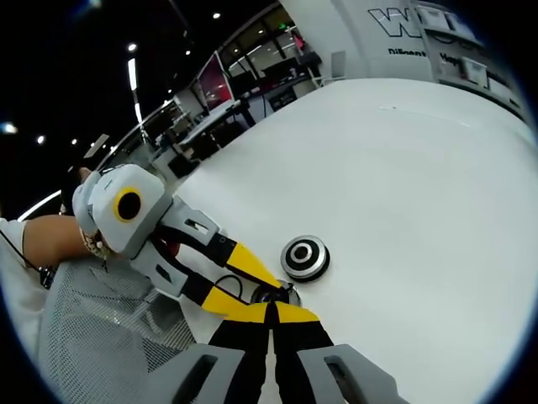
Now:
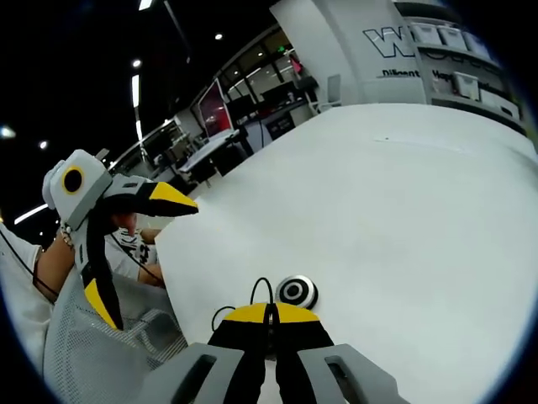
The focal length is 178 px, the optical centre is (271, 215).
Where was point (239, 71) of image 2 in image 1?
[239, 48]
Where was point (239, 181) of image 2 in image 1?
[242, 150]
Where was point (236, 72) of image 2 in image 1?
[236, 50]
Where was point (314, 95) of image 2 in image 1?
[318, 71]
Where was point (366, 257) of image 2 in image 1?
[380, 219]
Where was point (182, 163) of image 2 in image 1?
[182, 138]
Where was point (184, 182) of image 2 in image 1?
[186, 160]
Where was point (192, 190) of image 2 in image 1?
[194, 168]
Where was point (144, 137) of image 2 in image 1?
[143, 119]
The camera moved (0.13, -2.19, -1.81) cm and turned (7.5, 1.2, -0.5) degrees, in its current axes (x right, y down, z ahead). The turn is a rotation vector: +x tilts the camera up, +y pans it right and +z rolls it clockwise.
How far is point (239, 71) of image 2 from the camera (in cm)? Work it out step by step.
In image 1: (239, 48)
Lens distortion: too large to triangulate
Estimated depth ≈ 308.1 cm
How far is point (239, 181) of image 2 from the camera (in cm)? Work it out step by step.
In image 1: (242, 150)
Lens distortion: small
With the camera's turn undone = (242, 150) rotated by (-7.5, -1.2, 0.5) degrees = (240, 175)
Shift in y = 175 - 181 = -6 px, too small to triangulate
Estimated depth ≈ 51.4 cm
